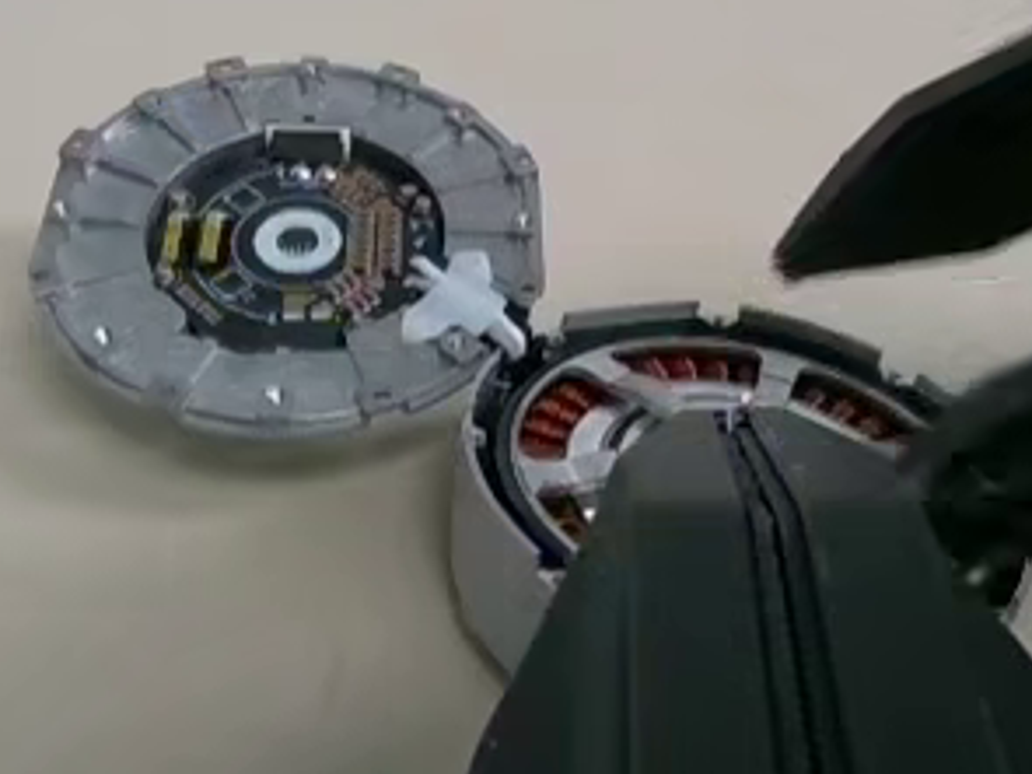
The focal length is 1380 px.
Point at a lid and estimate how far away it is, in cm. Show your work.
Position in the image: (285, 246)
Edge pixels: (36, 248), (540, 248)
Span in pixels = 540 - 36 = 504 px
Physical span ≈ 8.6 cm
Depth = focal length · physical span / span in pixels = 1380 · 8.6 / 504 = 23.5 cm
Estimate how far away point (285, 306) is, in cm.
23.4
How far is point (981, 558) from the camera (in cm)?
15.2
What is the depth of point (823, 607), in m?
0.070
